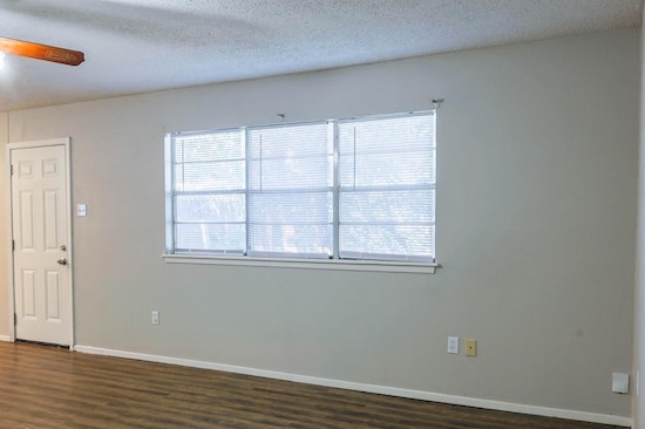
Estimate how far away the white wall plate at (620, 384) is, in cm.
347.3
